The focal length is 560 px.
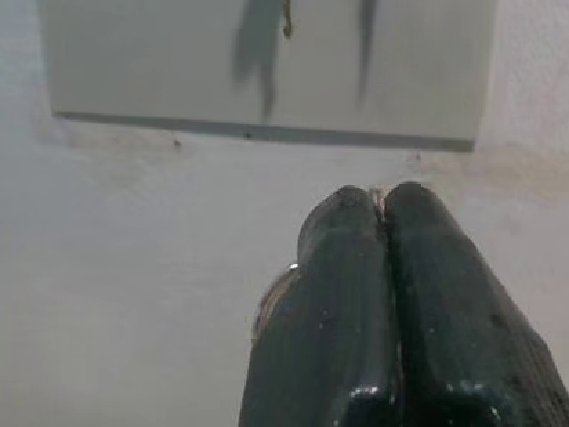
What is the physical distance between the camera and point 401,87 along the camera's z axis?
332 millimetres

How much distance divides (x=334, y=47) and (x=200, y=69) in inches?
3.49

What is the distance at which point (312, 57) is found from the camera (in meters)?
0.34

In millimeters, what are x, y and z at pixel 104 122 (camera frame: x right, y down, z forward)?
(-124, -63, 397)

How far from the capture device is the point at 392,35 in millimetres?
319

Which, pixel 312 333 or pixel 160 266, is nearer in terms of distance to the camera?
pixel 312 333

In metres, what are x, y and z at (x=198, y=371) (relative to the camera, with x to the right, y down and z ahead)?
(-0.069, 0.127, 0.472)

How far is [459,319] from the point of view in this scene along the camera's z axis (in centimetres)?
6.3

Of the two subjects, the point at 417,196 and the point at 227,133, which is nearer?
the point at 417,196

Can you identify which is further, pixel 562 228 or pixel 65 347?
pixel 65 347

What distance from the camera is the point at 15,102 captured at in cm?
40.9

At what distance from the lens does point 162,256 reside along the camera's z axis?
434 millimetres

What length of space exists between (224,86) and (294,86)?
1.84 inches

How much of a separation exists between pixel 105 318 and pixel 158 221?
107mm

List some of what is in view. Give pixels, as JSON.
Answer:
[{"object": "thin silver key ring", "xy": [274, 297]}]

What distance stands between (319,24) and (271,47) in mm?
34

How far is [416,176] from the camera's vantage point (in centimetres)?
35.5

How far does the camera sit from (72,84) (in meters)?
0.39
